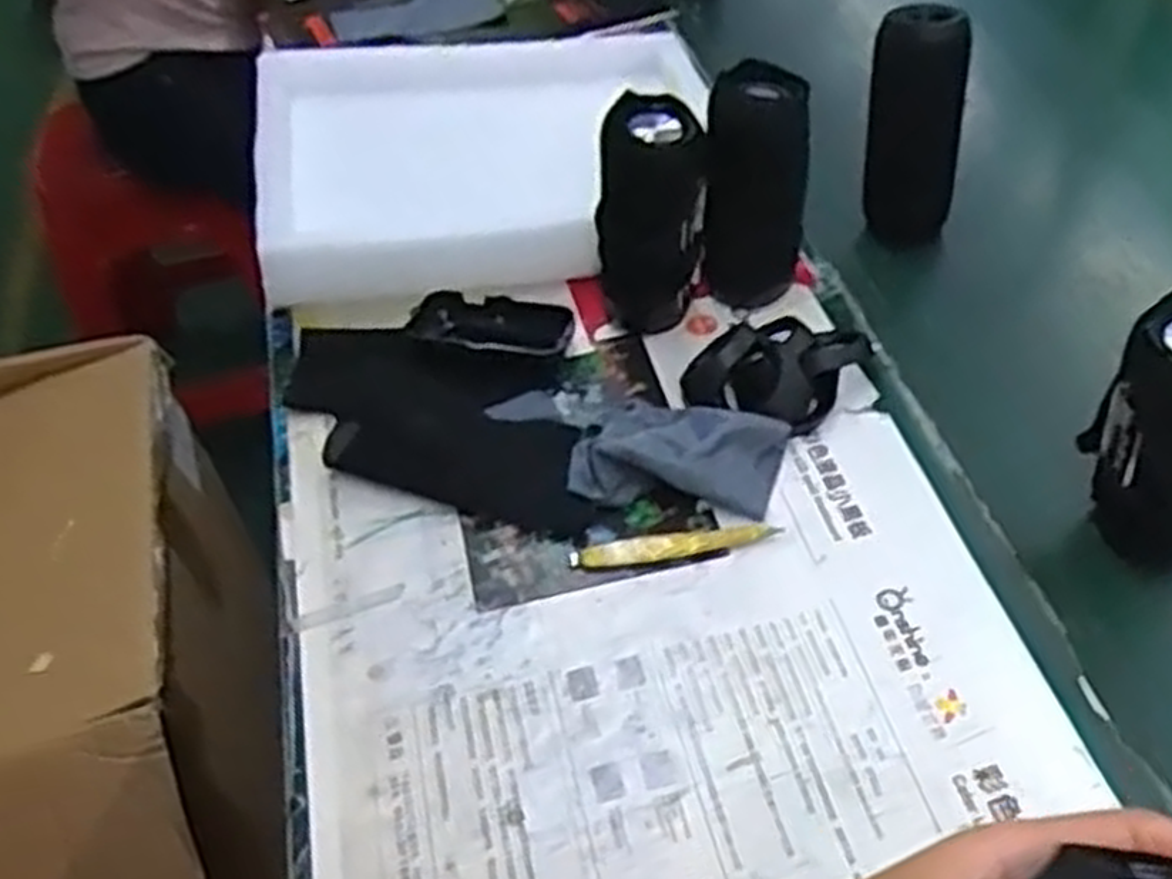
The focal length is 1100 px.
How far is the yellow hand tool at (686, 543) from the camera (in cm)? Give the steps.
Edge pixels: (571, 561), (774, 535)
True span parallel to the image plane ≈ 11.6 cm
Span in pixels = sqrt((774 - 571)^2 + (561 - 535)^2) = 205 px
Depth = focal length * true span / span in pixels = 1100 * 11.6 / 205 = 62.2 cm
